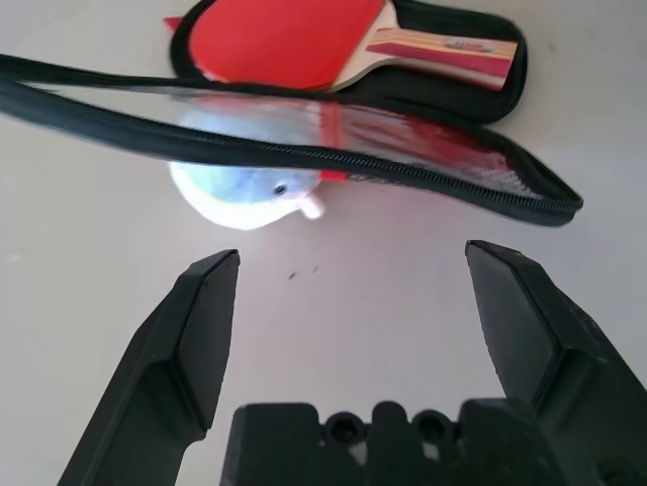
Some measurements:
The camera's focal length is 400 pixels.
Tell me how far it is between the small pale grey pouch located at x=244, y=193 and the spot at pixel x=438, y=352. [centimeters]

The segment joining the small pale grey pouch located at x=244, y=193 and the spot at pixel x=438, y=352 has a length of 12.7 centimeters.

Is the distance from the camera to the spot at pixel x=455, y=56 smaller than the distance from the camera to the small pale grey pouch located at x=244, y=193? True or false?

False.

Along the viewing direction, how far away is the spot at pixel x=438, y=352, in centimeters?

Seen from the camera, the spot at pixel x=438, y=352 lies at a depth of 19.9 centimeters.

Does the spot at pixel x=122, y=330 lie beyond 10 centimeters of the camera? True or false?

True.

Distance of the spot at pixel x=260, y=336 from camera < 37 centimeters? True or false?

True.

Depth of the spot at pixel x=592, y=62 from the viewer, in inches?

The spot at pixel x=592, y=62 appears at a camera distance of 11.4 inches.

